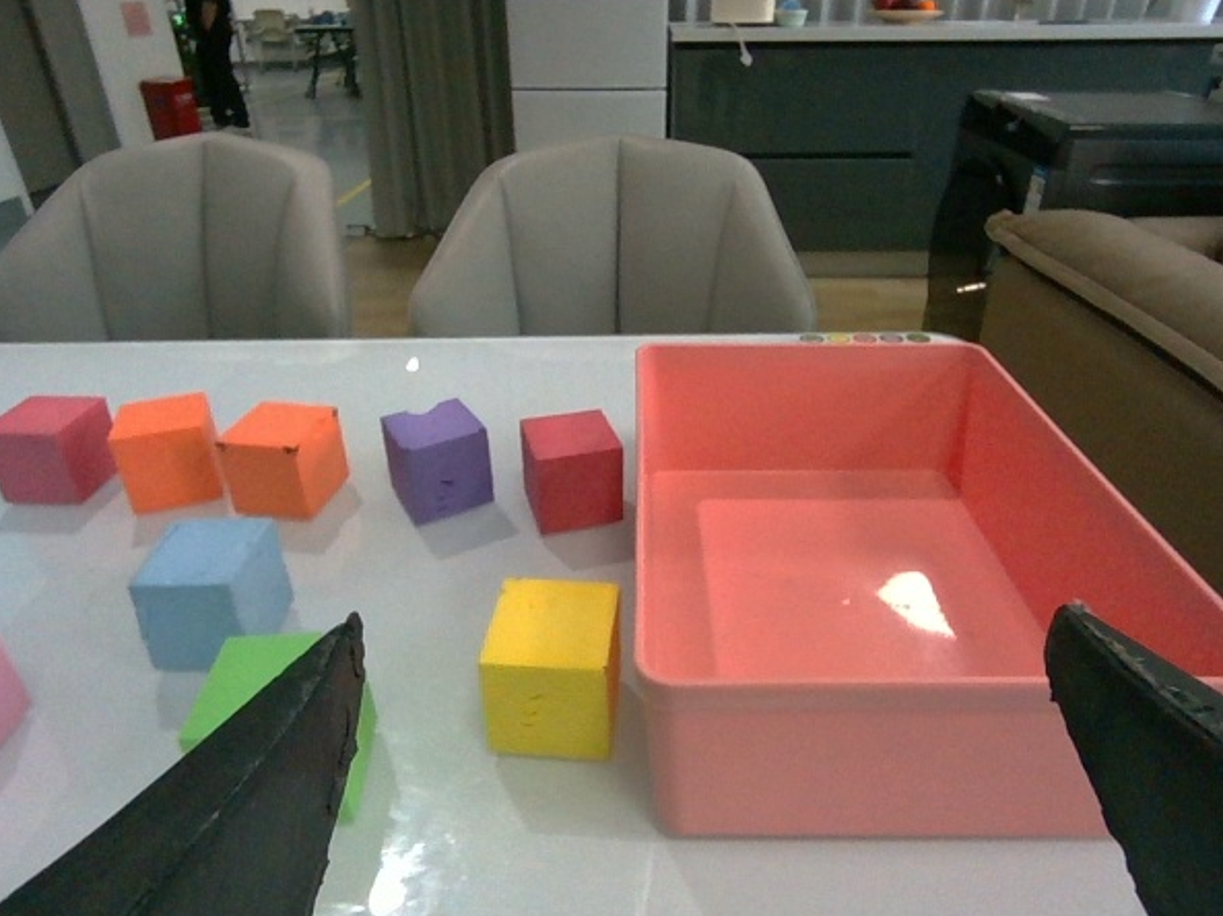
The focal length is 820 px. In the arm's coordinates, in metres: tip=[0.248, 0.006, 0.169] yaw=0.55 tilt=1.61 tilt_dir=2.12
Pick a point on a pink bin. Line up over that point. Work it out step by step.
Pink bin: pixel (850, 772)
Where the gripper would land: below the picture
Offset right in the picture: about 0.085 m
Offset up in the picture: about 0.156 m
Picture right, in the arm's axes = (cos(yaw), sin(yaw)) = (cos(0.55), sin(0.55)) = (0.853, 0.523)
Picture up, in the arm's axes = (-sin(yaw), cos(yaw)) = (-0.523, 0.853)
Move = offset right * picture right + offset up * picture up = 0.085 * (0.853, 0.523) + 0.156 * (-0.523, 0.853) = (-0.009, 0.178) m
New position = tip + move = (0.248, 0.006) + (-0.009, 0.178) = (0.239, 0.184) m
Distance to move = sqrt((-0.009)^2 + 0.178^2) = 0.178 m
Lined up before moving (within 0.02 m)? 0.178 >= 0.02, so no
